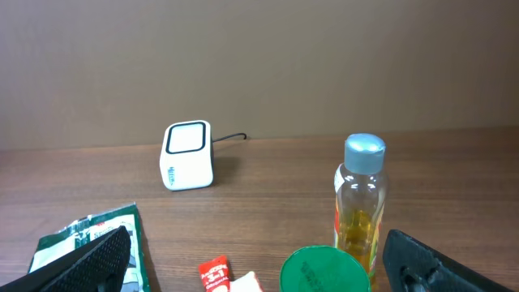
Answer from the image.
**Question:** Depth to the pale green plastic packet at (87, 228), please. Report lengths in centimetres. No need to be exact. Number only.
**Answer:** 39

**Question:** State the lateral offset of the pale green plastic packet at (87, 228) with respect to the gripper tips. Report lengths in centimetres. No need to be exact. Number only. Count right as positive.
**Answer:** -25

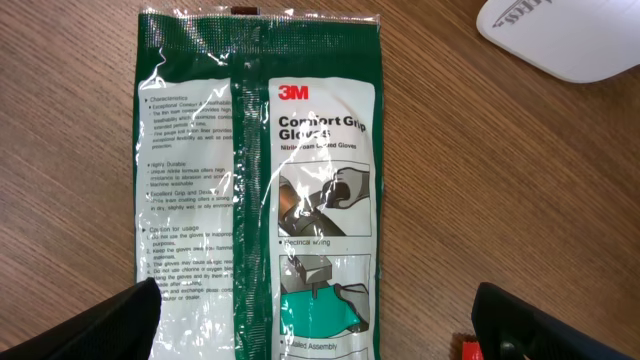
**Question:** Depth to the white scanner at (574, 36), please. Report lengths in centimetres. No need to be exact. Number only.
**Answer:** 17

**Question:** State the lateral offset of the white scanner at (574, 36) with respect to the gripper tips. Report lengths in centimetres. No need to be exact. Number only. Count right as positive.
**Answer:** 14

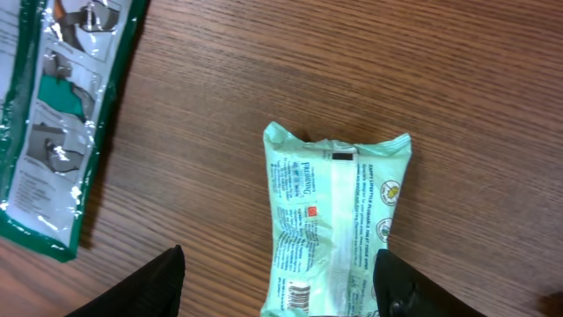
**Question:** Depth to the pale green plastic packet at (335, 179), please. Report lengths in centimetres. No need to be exact. Number only.
**Answer:** 15

**Question:** State the lateral offset of the pale green plastic packet at (335, 179) with respect to the gripper tips. Report lengths in centimetres. No need to be exact. Number only. Count right as positive.
**Answer:** 3

